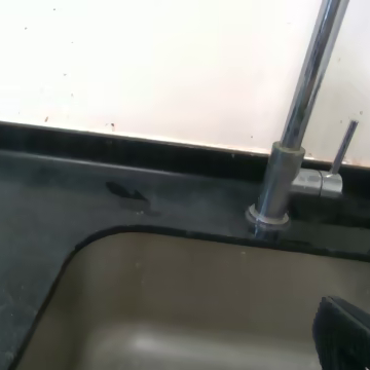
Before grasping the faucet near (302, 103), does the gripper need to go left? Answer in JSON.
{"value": false}
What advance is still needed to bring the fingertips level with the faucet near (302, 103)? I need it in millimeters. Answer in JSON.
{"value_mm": 279}
